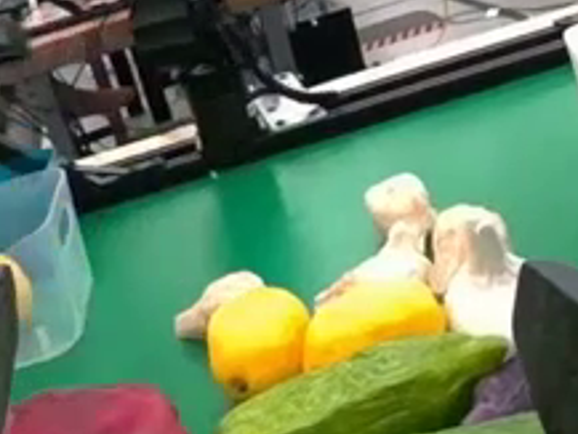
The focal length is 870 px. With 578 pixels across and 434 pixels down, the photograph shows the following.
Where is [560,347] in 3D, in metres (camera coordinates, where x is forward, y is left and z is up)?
(0.102, -0.029, -0.014)

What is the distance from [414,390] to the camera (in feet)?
1.167

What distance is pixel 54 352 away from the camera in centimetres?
56.5

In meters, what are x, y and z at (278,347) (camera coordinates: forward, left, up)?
(0.424, 0.006, -0.061)

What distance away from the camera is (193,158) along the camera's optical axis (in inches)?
31.74

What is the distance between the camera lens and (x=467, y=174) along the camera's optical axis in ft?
2.101

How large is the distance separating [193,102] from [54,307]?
0.272 meters

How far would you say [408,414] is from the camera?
354mm

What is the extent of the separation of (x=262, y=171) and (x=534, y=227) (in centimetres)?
29.2

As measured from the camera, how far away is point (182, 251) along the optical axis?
662 mm

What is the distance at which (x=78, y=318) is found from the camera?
0.586 metres

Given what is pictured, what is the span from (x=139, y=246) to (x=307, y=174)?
0.150 metres

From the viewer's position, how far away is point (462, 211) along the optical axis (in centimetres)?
47.8

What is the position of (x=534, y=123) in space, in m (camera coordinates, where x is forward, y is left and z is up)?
(0.693, -0.183, 0.072)

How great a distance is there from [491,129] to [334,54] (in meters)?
1.841

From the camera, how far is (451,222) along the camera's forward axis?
1.558 feet
